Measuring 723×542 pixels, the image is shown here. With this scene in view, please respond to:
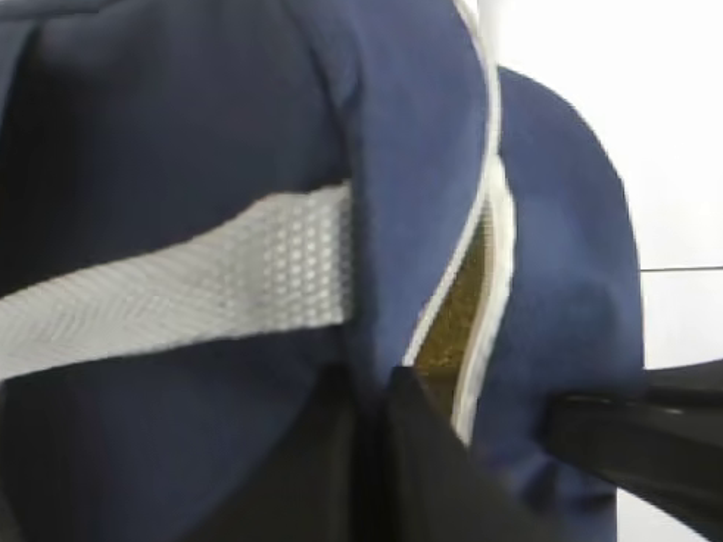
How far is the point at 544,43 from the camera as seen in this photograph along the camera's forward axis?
2.513 ft

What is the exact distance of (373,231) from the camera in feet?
0.32

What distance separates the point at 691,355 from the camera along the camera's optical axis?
712 mm

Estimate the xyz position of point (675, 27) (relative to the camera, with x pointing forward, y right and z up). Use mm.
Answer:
(698, 302, 235)

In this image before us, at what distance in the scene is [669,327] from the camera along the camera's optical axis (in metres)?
0.72

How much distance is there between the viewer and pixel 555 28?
0.76 metres

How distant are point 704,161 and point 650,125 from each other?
2.42 inches

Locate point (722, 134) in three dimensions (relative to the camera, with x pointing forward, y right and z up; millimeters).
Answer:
(684, 339, 128)

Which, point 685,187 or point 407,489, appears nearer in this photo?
point 407,489

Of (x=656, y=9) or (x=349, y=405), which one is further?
(x=656, y=9)

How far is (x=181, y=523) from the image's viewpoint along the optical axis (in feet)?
0.40

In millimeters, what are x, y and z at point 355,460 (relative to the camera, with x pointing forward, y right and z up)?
(92, -1, -24)

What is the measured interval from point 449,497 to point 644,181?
27.90 inches

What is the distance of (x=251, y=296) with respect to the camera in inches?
4.03

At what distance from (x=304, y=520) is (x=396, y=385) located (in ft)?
0.12

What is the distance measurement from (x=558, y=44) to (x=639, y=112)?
4.41 inches

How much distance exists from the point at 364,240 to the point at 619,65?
0.71 m

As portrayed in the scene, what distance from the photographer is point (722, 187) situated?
0.69 metres

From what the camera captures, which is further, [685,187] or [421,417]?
[685,187]

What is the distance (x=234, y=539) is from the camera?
0.07 m
